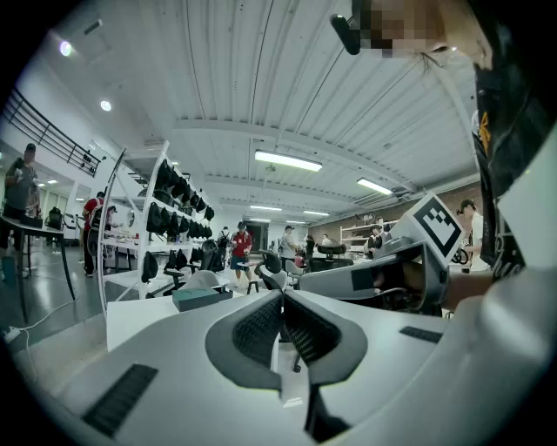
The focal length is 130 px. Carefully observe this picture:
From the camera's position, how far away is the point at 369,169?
93.85 inches

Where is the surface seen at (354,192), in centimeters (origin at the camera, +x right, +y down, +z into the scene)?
(241.8, -107.3, 395.7)

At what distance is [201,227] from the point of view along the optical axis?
6.851ft

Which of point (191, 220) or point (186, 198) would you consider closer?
point (186, 198)

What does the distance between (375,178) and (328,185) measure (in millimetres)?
1344

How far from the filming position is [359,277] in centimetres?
10.8

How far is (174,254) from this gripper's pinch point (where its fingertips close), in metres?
1.678

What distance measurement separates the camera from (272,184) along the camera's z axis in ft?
12.438

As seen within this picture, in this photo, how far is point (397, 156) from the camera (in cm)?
200.7

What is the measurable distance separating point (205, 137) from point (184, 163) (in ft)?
3.606

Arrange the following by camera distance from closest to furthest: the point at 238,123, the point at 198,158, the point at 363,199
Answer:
the point at 238,123 → the point at 198,158 → the point at 363,199

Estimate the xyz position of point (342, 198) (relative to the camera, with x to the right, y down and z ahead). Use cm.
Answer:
(214.4, -92.6, 433.2)

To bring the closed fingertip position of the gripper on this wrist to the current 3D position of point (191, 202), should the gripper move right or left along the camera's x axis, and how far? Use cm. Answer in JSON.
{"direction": "left", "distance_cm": 135.3}

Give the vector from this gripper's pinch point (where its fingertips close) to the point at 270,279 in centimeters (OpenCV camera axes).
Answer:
(-8.7, 33.3, 77.8)

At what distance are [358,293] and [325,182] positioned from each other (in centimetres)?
386.7

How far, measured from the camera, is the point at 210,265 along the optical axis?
1.674 meters

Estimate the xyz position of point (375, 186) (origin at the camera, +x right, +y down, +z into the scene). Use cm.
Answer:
(226.6, -90.9, 271.5)

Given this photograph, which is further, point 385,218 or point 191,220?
point 385,218

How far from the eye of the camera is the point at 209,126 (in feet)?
5.268

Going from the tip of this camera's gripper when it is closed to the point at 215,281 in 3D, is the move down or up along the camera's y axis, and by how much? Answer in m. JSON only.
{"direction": "down", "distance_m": 0.588}

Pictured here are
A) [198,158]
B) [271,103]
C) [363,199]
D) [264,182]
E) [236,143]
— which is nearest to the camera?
[271,103]

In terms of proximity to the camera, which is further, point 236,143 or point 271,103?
point 236,143

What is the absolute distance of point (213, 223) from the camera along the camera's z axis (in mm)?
4559

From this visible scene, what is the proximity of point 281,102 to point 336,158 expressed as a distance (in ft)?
4.789

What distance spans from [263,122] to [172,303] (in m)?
2.403

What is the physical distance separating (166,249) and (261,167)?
2.619 metres

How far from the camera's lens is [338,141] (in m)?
2.011
